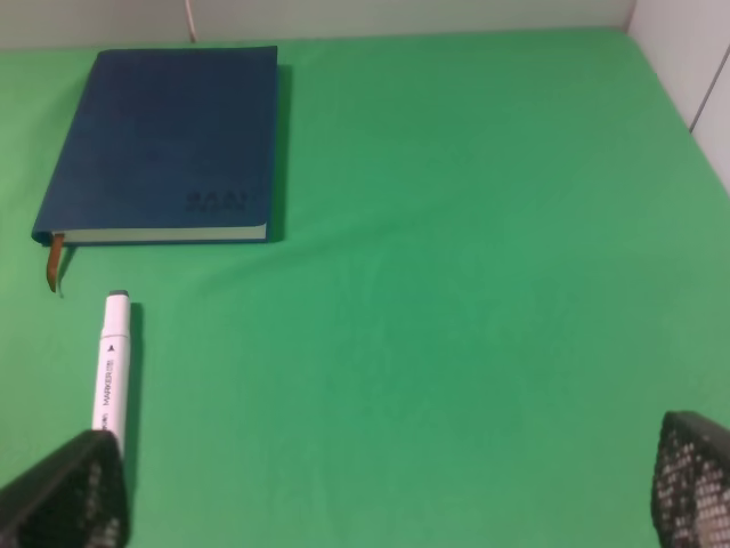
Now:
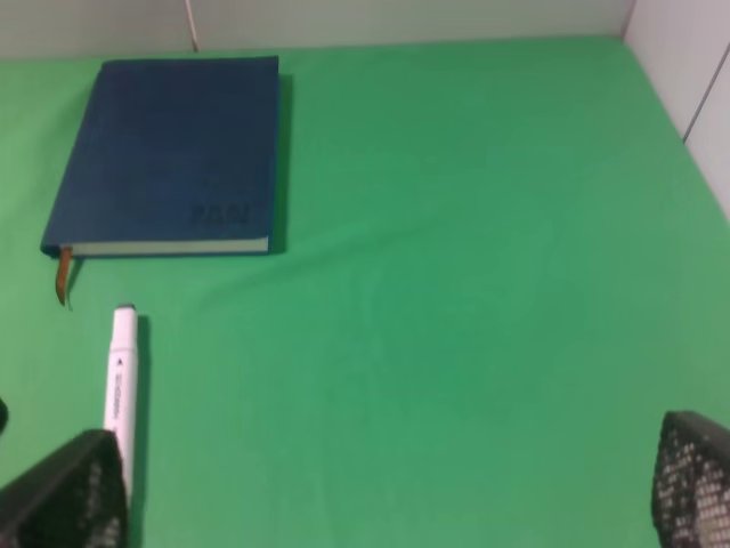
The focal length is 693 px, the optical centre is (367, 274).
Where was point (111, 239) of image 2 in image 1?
[104, 225]
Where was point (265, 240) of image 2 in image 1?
[262, 228]
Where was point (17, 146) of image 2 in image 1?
[11, 135]
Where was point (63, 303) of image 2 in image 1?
[54, 290]
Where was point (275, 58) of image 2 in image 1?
[273, 49]
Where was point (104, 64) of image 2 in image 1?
[100, 54]
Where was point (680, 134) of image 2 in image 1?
[686, 124]
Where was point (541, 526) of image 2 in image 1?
[547, 518]
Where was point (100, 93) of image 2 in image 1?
[96, 81]
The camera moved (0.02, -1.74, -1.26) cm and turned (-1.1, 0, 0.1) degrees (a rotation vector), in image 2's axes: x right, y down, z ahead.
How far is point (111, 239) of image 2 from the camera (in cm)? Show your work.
Same point in image 1: (104, 225)
Lens distortion: small
With the camera's turn undone = (104, 225) rotated by (1.1, 0, -0.1) degrees = (103, 212)
Shift in y = 212 - 239 = -27 px
Pixels from centre = 212 - 274 = -62 px
Depth = (focal length × move down - pixels from centre × move ahead) / shift = (693 × (-1.74) - (-62) × (-1.26)) / (-27) = (-1205.82 - 78.12) / (-27) = -1283.94 / (-27) = 47.6 cm
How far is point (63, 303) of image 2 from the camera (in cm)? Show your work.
Same point in image 1: (54, 290)
Lens distortion: small
With the camera's turn undone = (54, 290) rotated by (1.1, 0, -0.1) degrees = (54, 277)
Shift in y = 277 - 303 = -26 px
Pixels from centre = 277 - 274 = 3 px
Depth = (focal length × move down - pixels from centre × move ahead) / shift = (693 × (-1.74) - 3 × (-1.26)) / (-26) = (-1205.82 - (-3.78)) / (-26) = -1202.04 / (-26) = 46.2 cm
